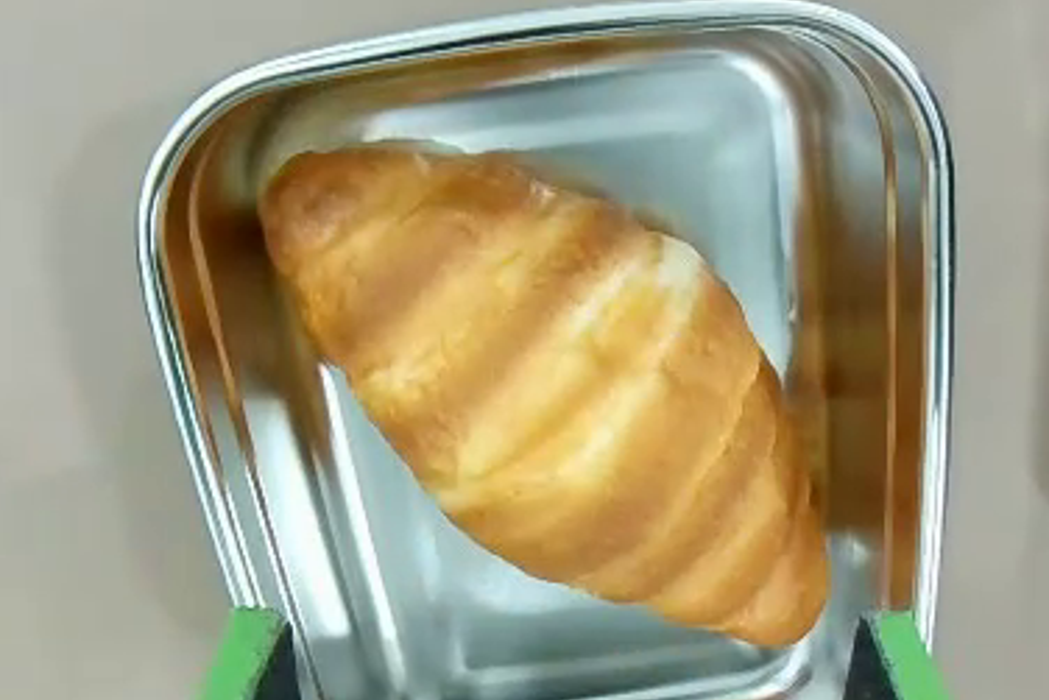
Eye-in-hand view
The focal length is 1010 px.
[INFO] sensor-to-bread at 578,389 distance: 16.9 cm
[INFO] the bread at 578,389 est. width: 6.5 cm
